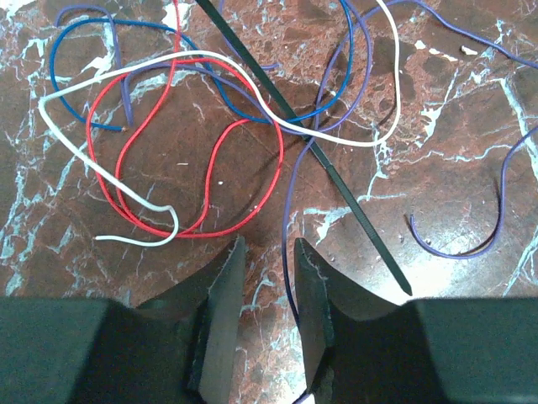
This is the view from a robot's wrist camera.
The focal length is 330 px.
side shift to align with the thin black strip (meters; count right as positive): 0.015
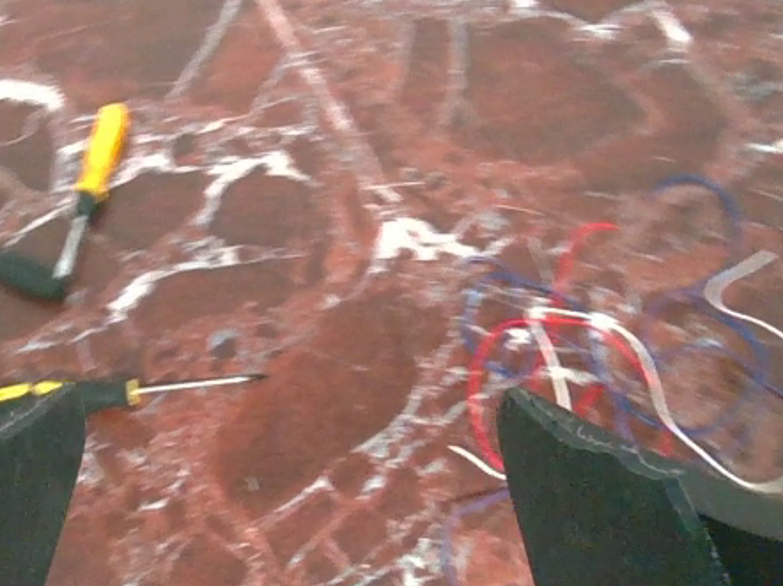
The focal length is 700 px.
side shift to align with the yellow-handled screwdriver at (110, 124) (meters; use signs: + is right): -0.114
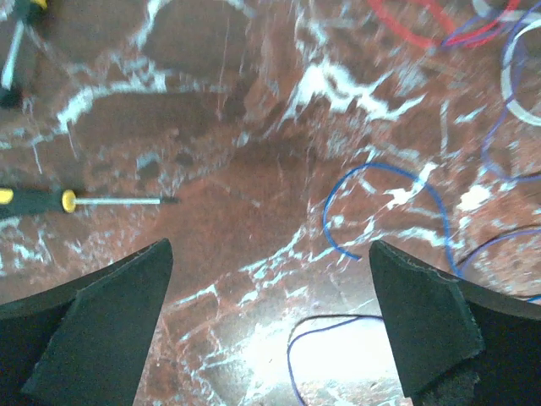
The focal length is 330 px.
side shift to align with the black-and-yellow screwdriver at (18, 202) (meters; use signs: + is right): -0.164
